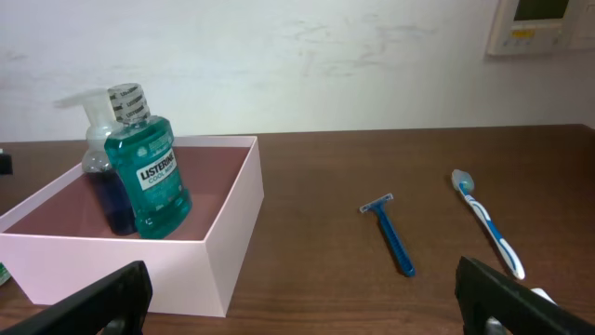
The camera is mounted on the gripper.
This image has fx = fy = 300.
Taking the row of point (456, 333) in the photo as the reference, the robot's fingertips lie above it.
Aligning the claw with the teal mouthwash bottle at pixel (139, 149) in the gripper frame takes 157 millimeters to the left and 38 millimeters down.
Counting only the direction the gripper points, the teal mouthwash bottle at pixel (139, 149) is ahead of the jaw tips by 208 millimeters.
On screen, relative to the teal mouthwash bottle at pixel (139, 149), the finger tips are lower.
